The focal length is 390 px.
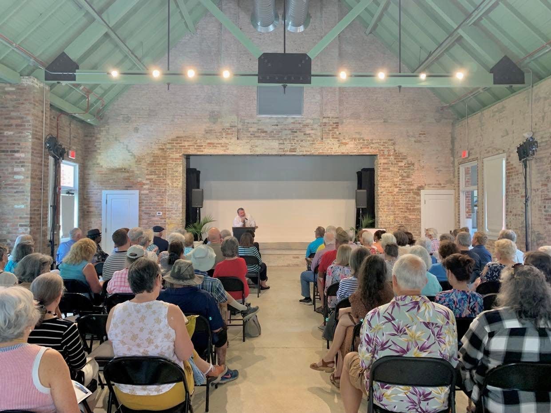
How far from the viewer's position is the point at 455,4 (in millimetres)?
7268

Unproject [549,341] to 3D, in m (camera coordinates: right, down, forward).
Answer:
(1.35, 0.67, 1.94)

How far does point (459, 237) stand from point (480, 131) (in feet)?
17.1

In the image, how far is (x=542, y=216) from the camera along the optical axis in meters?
7.08

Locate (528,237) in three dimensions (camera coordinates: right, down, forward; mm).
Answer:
(4708, 571, 7333)

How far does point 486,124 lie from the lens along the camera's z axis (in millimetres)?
8974

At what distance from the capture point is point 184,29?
9.99 metres

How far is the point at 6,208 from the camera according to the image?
720cm

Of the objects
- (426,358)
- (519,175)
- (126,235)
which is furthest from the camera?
(519,175)

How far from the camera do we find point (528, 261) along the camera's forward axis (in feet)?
11.4

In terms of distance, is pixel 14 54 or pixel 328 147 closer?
pixel 14 54

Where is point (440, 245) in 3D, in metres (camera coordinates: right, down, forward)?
(1.88, 0.45, 4.49)

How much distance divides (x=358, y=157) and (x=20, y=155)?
9172 mm

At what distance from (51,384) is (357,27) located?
10702 mm

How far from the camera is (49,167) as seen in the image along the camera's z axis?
8.16 meters

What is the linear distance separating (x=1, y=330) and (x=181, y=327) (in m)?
0.91

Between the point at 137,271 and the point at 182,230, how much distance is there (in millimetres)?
5070

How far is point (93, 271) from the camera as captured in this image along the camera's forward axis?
420cm

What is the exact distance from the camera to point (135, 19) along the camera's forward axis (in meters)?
8.15

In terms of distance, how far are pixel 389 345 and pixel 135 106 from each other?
9829 mm

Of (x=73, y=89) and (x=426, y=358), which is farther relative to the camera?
(x=73, y=89)

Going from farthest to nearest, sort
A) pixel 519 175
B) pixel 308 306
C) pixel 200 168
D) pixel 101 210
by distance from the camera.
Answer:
pixel 200 168 → pixel 101 210 → pixel 519 175 → pixel 308 306
